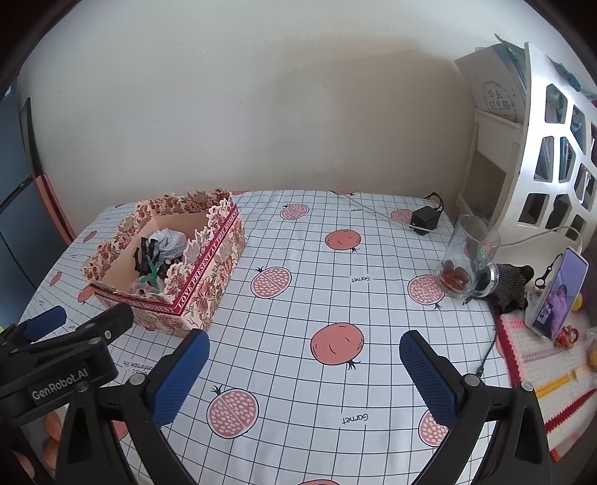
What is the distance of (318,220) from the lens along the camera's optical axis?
491mm

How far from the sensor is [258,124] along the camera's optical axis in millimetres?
537

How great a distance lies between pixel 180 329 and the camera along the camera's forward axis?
27.1cm

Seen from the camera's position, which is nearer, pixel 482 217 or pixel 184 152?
pixel 482 217

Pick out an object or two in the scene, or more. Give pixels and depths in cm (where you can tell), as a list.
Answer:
- glass mug (468, 261)
- white shelf (522, 149)
- crocheted mat (549, 366)
- floral cardboard box (209, 269): 30.8 cm
- black charger (424, 220): 41.5 cm
- propped phone (560, 295)

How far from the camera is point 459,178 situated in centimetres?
52.4

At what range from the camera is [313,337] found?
0.971ft

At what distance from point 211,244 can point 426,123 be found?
580mm

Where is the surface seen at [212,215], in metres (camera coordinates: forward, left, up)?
(0.320, 0.135, 0.071)

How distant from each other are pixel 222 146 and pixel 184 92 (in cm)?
22.6

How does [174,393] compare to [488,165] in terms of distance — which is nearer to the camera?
[174,393]

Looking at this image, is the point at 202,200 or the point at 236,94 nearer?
the point at 202,200

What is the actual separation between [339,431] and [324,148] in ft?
2.01

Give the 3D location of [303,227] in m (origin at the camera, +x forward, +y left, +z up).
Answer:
(0.474, -0.002, 0.073)

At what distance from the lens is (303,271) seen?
1.264ft

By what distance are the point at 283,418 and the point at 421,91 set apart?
707 millimetres

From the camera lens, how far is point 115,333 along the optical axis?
0.10 metres

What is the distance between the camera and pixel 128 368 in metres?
0.25
